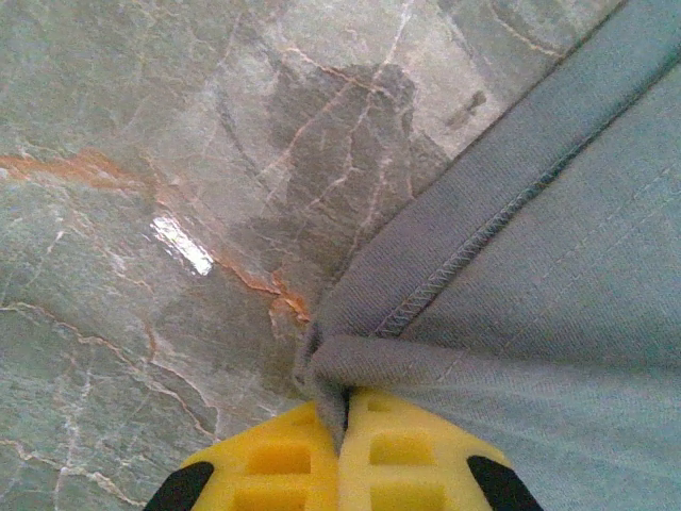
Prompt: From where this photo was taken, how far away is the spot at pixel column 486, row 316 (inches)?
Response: 3.6in

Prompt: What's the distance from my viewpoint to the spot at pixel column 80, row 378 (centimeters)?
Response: 10.1cm

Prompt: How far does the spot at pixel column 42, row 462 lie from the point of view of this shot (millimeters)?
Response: 108mm

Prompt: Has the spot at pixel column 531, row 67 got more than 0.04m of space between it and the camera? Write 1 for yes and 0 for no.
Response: 1

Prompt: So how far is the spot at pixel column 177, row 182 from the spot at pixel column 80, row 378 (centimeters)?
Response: 5.5cm

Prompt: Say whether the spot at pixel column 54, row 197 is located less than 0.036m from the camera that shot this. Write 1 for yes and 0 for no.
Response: 0

